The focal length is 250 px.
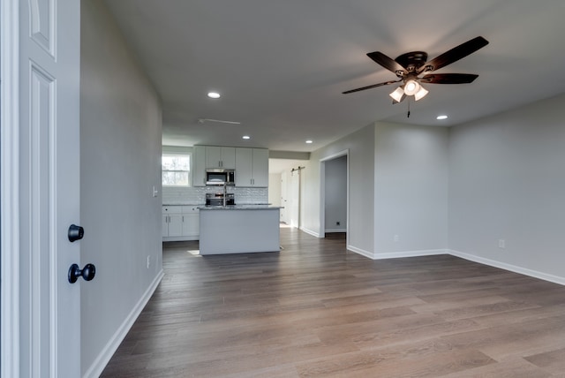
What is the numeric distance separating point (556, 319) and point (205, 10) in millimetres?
4048

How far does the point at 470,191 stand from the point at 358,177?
1.91m

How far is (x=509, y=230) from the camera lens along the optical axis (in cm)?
387

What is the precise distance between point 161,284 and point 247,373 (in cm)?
202

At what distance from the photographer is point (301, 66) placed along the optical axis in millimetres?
2545

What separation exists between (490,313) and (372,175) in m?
2.54

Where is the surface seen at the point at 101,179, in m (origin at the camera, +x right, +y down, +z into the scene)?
(-1.20, -0.06, 1.67)

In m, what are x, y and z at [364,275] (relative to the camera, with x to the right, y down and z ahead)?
(1.16, 1.24, 3.61)

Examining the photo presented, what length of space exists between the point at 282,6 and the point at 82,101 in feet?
4.58

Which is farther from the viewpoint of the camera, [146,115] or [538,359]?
[146,115]

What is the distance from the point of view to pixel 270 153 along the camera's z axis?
7.29 metres

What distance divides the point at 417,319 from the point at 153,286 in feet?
9.39

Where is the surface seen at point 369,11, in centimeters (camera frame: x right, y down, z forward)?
(62, -126, 180)

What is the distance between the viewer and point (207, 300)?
9.07 feet

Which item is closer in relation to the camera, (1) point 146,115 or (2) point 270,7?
(2) point 270,7

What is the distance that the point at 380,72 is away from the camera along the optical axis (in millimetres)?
2648

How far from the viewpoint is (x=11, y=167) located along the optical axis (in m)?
0.64

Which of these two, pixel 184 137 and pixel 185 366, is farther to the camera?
pixel 184 137

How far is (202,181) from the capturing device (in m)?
6.62

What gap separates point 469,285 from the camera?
3240 millimetres

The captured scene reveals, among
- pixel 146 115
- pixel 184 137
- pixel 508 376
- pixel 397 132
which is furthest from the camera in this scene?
pixel 184 137

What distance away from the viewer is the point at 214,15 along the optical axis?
1844 mm

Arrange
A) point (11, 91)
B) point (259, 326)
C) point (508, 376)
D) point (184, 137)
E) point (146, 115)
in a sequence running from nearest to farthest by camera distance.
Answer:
point (11, 91), point (508, 376), point (259, 326), point (146, 115), point (184, 137)
